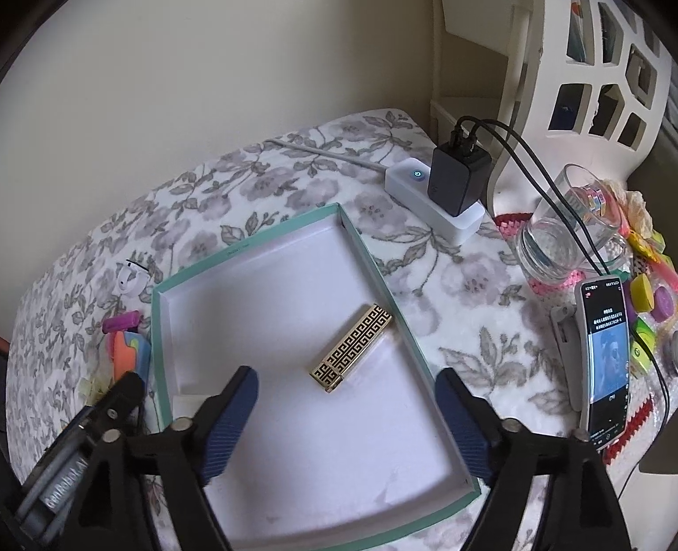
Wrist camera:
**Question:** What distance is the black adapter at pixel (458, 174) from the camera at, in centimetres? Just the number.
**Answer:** 20.2

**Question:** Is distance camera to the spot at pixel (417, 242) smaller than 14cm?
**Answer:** no

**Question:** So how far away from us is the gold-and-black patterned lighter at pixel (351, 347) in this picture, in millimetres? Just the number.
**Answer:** 206

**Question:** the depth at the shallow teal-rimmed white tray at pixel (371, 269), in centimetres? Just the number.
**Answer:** 24.5

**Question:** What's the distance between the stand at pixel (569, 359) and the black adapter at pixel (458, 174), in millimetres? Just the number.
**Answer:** 207

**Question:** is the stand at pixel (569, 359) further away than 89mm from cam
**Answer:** yes

